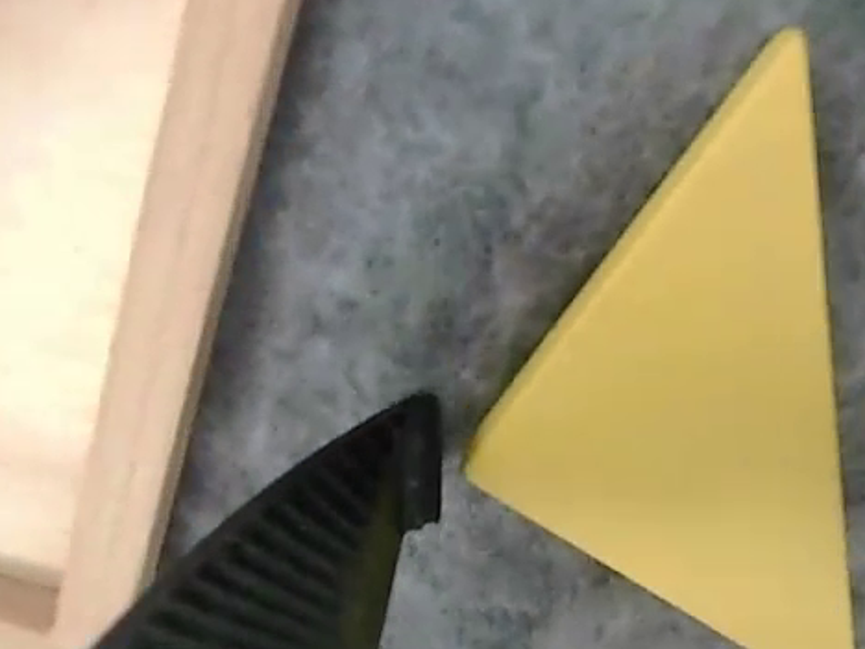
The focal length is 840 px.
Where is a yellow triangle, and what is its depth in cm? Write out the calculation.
Position in the image: (662, 433)
Edges: (506, 393), (830, 368)
Size in the image = √((830 − 506)² + (393 − 368)²) = 325 px
True size ≈ 4.2 cm
Depth = focal length × true size / size in the image = 840 × 4.2 / 325 = 10.9 cm
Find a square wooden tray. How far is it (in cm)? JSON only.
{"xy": [80, 115], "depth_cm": 10.4}
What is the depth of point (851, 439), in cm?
12.1
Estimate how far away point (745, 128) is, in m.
0.10
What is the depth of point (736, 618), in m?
0.12
